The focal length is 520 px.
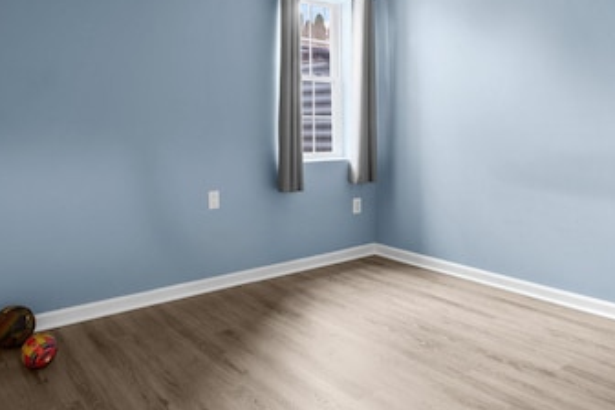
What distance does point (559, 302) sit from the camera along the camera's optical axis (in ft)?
12.1

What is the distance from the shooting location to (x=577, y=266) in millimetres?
3567

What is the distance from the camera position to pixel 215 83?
375 centimetres

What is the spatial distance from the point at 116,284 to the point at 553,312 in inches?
111

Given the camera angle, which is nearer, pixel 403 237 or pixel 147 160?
pixel 147 160

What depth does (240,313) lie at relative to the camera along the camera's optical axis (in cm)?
348

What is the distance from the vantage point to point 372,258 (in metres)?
4.81

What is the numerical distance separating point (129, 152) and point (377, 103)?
2.31 m

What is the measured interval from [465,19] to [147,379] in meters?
3.29

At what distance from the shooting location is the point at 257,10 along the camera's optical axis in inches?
153

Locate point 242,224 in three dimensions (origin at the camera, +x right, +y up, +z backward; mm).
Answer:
(-499, -124, -4046)

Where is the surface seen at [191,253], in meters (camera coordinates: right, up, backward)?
(-0.83, -0.32, -3.80)

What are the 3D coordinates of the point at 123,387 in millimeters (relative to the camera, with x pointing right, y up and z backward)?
(-852, -819, -2553)

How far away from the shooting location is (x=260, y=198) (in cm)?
413

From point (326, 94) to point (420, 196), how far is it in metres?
1.23

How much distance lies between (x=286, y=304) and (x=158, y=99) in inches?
64.4

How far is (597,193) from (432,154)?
1.30m

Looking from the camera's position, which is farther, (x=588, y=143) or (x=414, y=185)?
(x=414, y=185)

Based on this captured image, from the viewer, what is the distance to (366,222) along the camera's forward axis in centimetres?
491

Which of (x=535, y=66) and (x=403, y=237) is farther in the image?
(x=403, y=237)

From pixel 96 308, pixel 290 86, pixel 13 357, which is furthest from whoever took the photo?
pixel 290 86

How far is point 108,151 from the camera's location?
3.33 metres

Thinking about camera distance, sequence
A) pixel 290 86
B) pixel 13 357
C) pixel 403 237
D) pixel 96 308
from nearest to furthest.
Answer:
1. pixel 13 357
2. pixel 96 308
3. pixel 290 86
4. pixel 403 237
